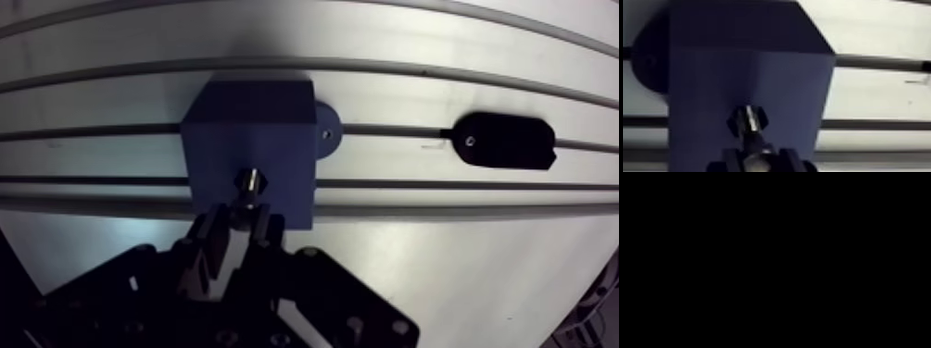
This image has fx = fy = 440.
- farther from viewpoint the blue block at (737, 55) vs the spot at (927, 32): spot at (927, 32)
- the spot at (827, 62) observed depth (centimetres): 19.7
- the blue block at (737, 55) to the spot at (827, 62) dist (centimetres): 4.1
